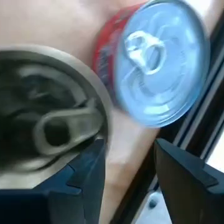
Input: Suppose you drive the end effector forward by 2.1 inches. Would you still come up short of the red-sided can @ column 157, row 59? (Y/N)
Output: N.
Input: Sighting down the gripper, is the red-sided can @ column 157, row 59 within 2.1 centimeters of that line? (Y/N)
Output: N.
